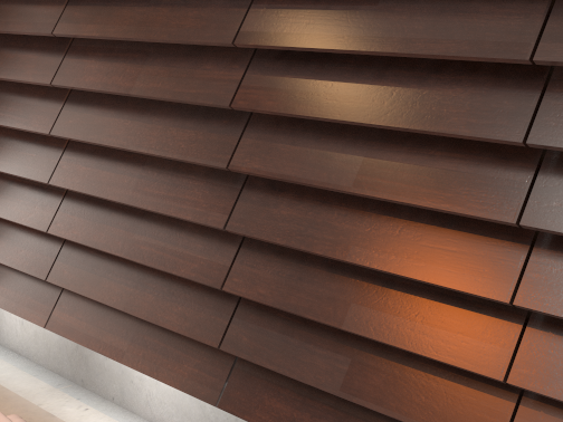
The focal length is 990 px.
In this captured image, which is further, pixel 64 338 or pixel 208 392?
pixel 64 338

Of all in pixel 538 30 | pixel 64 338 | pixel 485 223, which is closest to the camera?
pixel 538 30

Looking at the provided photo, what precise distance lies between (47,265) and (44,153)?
0.44 meters

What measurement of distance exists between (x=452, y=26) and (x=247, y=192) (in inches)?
34.9

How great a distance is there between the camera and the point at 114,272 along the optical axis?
140 inches

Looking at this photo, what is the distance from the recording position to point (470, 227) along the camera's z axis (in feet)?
8.34

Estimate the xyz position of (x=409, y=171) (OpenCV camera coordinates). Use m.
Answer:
(0.33, -0.10, 2.61)

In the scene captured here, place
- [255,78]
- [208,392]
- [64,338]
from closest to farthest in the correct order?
[255,78] < [208,392] < [64,338]

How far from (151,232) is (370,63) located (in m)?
1.07

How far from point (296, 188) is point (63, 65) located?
1.21 m

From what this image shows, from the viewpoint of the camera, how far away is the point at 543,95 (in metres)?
2.36

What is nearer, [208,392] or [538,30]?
[538,30]

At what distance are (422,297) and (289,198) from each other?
52cm

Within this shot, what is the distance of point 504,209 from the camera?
7.86 ft

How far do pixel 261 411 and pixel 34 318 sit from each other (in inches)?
49.1

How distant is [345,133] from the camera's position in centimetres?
279

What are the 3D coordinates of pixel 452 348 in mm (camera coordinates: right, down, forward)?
(423, 340, 2541)

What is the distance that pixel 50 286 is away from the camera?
390 cm

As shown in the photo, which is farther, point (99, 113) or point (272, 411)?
point (99, 113)

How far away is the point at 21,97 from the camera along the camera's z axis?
391 cm

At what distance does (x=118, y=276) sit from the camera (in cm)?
354

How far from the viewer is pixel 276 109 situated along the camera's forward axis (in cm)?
286

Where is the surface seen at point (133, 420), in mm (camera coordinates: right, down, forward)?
(-549, 774, 3689)
